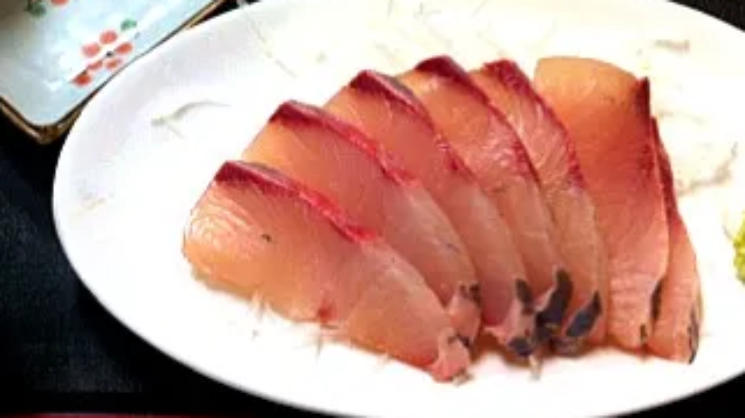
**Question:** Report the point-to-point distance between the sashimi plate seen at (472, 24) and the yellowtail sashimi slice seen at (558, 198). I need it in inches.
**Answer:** Estimated: 3.3 inches.

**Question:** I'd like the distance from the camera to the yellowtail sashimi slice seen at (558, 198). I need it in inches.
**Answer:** That's 23.9 inches.

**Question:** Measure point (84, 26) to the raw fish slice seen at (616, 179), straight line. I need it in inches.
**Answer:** Approximately 7.1 inches.

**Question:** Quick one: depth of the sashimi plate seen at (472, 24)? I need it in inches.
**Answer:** 26.4 inches from the camera.

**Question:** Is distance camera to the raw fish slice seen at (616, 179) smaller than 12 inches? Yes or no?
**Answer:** No

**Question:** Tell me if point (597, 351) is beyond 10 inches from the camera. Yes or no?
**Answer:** Yes

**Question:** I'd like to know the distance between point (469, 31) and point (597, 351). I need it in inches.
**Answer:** approx 4.8 inches

